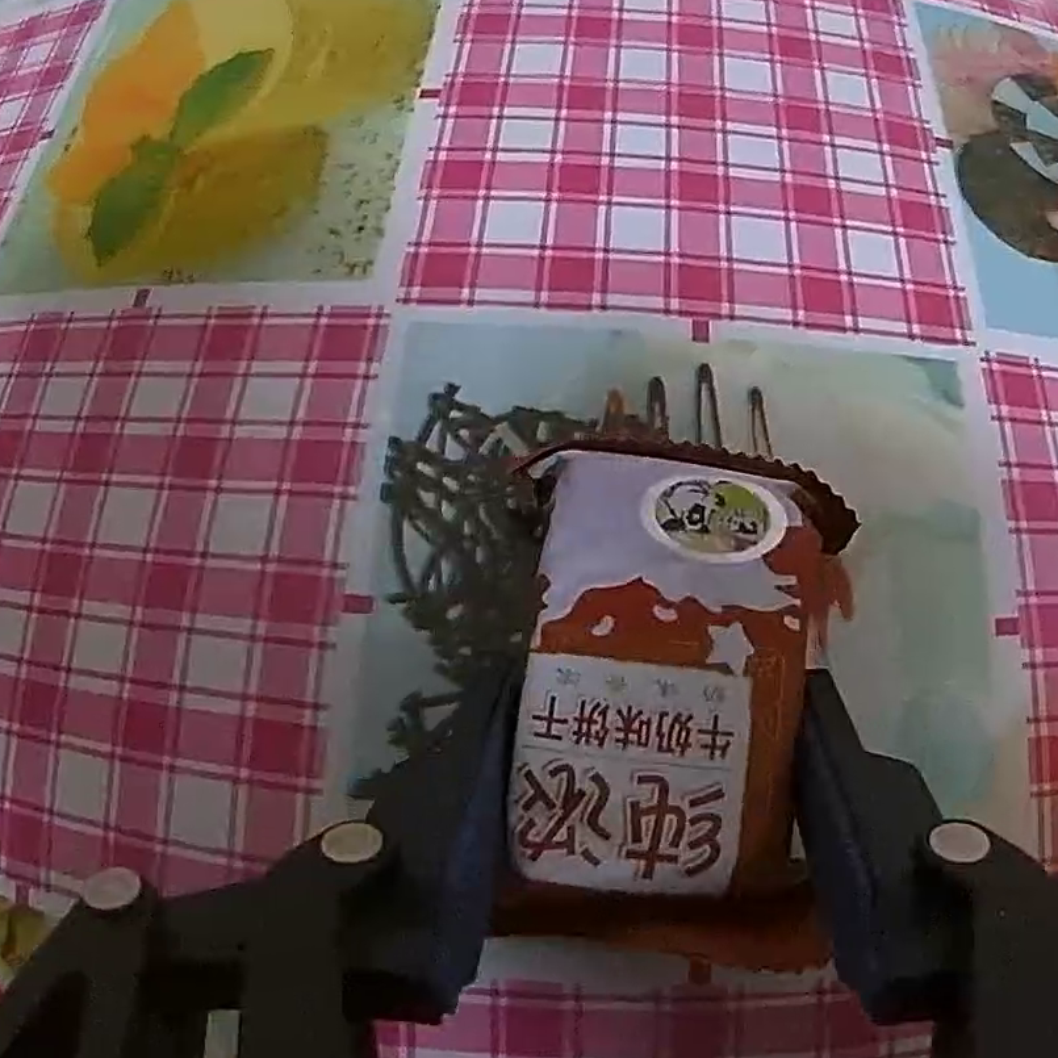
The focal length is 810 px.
- camera depth of the small brown-and-white plastic biscuit packet: 11 centimeters
- the small brown-and-white plastic biscuit packet width estimate: 4 centimeters
- depth of the tabletop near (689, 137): 18 centimeters
